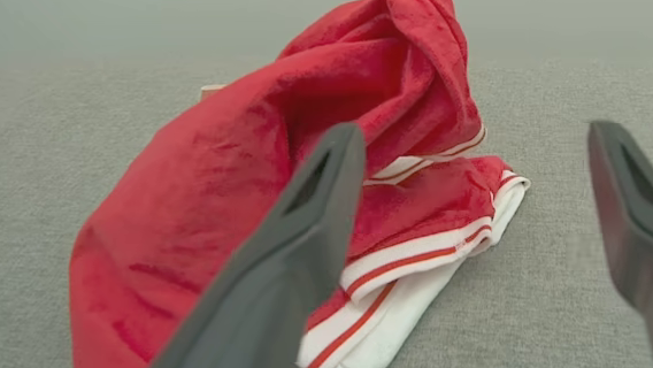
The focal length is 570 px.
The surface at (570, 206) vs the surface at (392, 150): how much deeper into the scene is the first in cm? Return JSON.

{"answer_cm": 6.7}

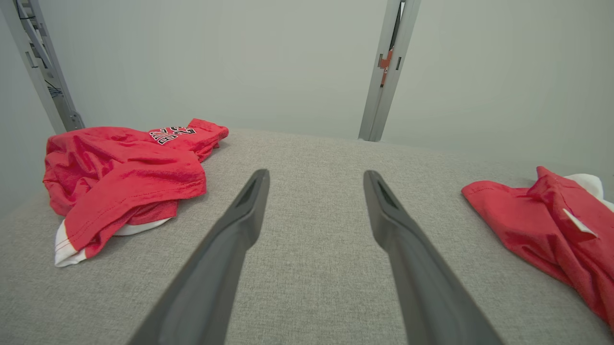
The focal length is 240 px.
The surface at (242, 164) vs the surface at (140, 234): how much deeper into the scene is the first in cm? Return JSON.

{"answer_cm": 11.4}

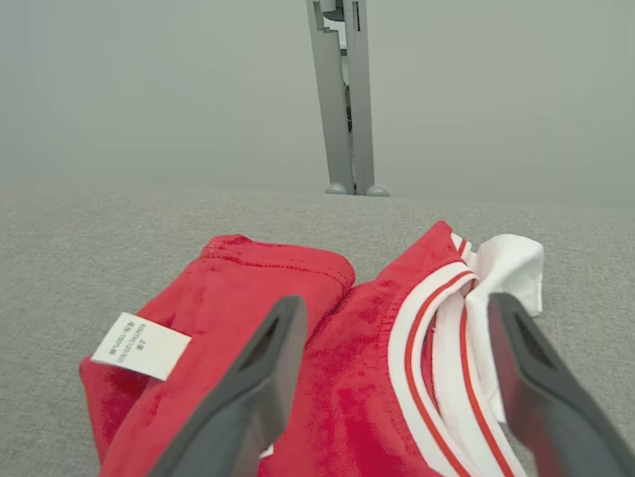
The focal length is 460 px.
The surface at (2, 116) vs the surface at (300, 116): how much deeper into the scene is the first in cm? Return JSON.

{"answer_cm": 19.2}

